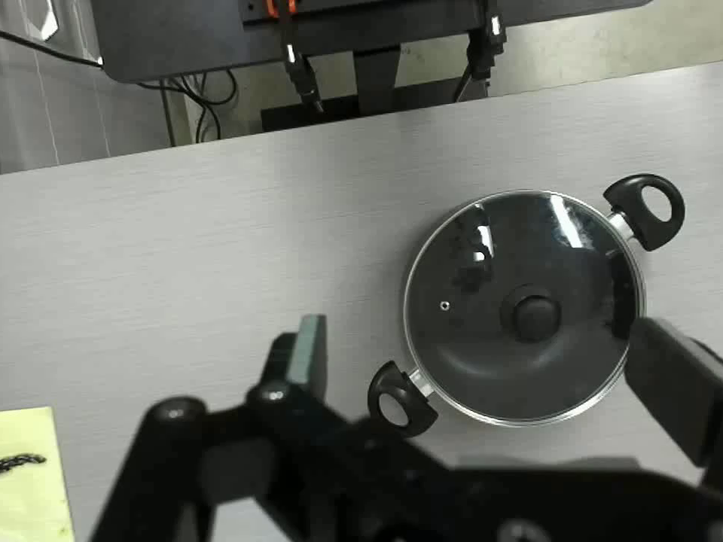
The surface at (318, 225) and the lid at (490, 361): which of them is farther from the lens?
the surface at (318, 225)
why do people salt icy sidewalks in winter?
Salt lowers the freezing point of water, so the ice melts.
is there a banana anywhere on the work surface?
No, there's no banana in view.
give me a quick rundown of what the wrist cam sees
A two-handled pot with a dark glass lid sits on a light grey surface, with black gripper parts blurred in the foreground. A yellow item with a small dark object on it is at the lower left edge. Past the surface there's dark equipment on a stand and some loose black cables.
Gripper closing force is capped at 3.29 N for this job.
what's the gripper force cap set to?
3.29 N
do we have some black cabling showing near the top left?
Yes, loose black cables.
